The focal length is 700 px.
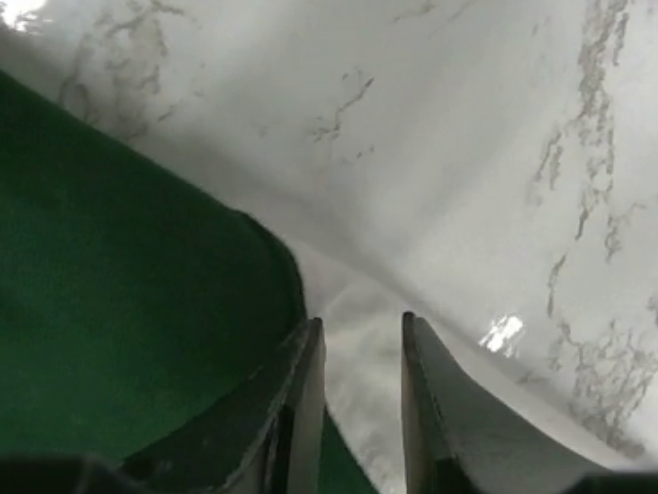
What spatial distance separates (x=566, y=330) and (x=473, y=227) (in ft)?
0.141

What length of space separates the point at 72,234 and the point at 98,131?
0.065ft

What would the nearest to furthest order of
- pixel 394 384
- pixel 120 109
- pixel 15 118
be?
pixel 15 118 < pixel 120 109 < pixel 394 384

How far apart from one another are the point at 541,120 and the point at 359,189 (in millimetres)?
46

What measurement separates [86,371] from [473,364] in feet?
0.317

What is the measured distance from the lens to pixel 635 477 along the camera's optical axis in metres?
0.034

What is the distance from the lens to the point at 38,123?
0.416 ft

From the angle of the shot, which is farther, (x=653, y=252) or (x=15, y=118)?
(x=653, y=252)

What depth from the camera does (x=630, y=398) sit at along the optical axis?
19.8 centimetres

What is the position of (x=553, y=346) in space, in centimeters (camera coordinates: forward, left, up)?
(18.7, -6.1, -2.7)

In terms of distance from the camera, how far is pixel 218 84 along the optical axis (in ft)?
0.483

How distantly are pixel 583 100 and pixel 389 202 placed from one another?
2.05 inches

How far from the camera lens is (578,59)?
0.159m

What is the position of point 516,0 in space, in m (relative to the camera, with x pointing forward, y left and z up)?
(0.151, -0.041, 0.054)

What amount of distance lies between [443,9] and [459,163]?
3.5 cm

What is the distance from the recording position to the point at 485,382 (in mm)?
187

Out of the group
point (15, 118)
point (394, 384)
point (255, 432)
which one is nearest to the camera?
point (255, 432)

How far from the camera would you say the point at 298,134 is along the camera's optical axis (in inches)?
6.06

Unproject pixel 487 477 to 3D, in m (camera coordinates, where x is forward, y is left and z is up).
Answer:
(0.071, -0.016, -0.024)

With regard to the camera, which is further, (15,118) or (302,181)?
(302,181)

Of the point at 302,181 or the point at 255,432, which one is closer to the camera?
the point at 255,432

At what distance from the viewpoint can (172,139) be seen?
0.491 feet

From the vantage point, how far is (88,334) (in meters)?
0.137
